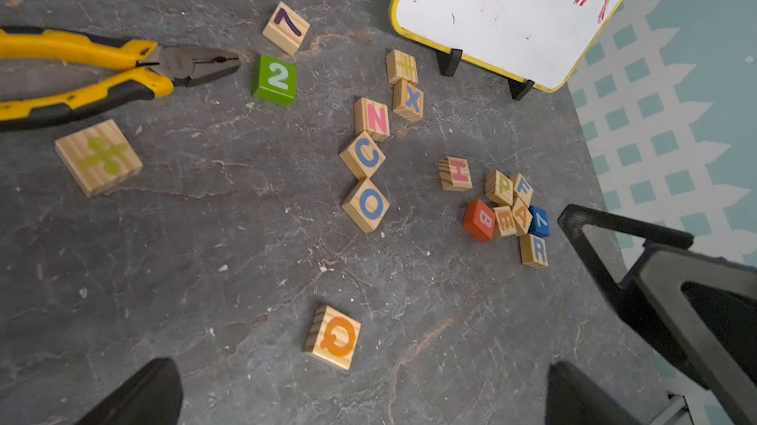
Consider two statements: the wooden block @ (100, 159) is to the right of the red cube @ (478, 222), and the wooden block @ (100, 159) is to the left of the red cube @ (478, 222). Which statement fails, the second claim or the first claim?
the first claim
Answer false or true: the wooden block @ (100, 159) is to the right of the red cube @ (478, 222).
false
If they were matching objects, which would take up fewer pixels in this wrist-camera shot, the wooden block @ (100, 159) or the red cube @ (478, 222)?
the red cube
